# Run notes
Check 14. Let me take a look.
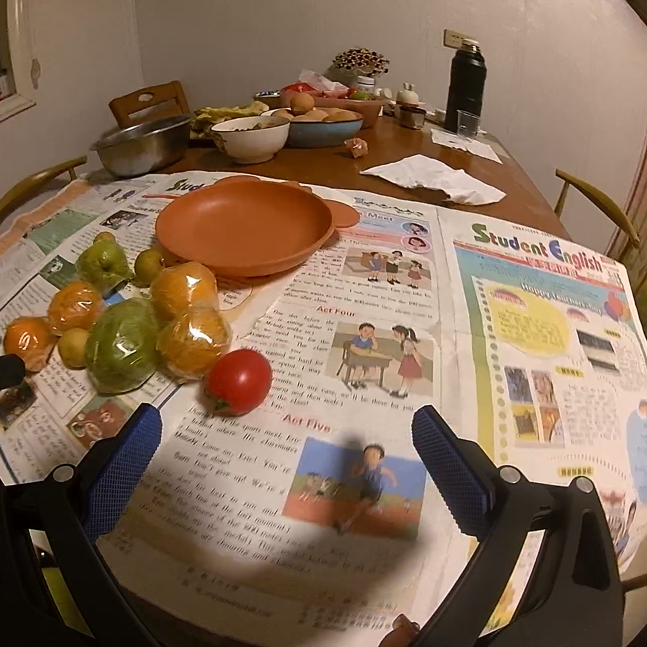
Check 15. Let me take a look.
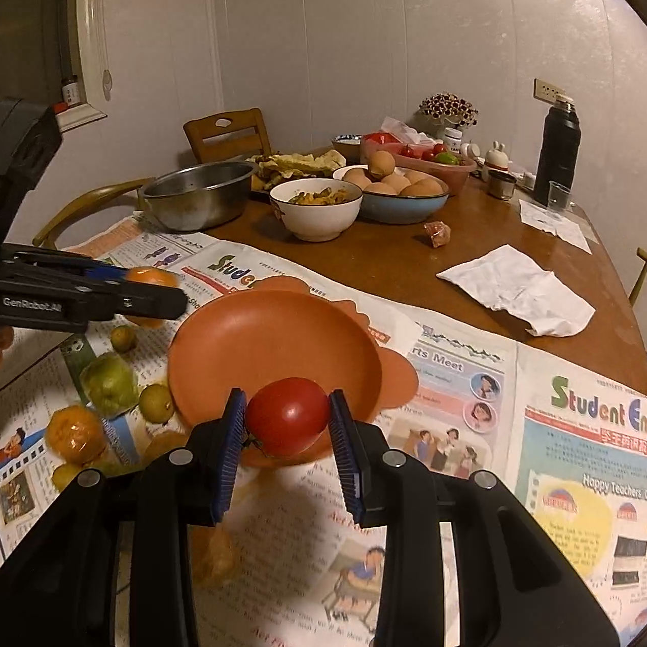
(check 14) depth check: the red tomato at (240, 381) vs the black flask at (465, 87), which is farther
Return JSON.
{"estimate": "black flask"}
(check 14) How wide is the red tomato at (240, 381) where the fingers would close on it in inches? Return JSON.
{"estimate_in": 1.3}
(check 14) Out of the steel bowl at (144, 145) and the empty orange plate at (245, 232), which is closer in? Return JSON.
{"estimate": "empty orange plate"}
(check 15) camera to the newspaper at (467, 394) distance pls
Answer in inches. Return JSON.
{"estimate_in": 7.6}
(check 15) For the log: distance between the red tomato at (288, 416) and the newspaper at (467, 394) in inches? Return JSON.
{"estimate_in": 6.3}
